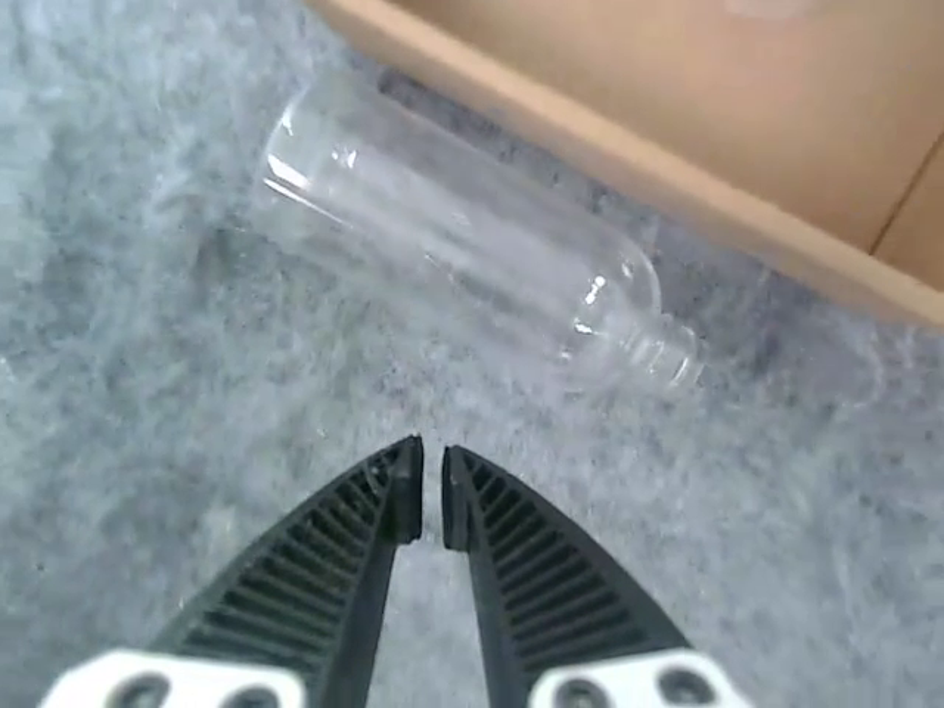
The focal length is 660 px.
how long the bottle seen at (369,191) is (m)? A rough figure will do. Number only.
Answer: 0.14
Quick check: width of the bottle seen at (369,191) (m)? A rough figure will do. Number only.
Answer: 0.05
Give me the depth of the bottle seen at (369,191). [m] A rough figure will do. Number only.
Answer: 0.18
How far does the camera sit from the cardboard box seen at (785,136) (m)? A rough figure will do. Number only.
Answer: 0.18
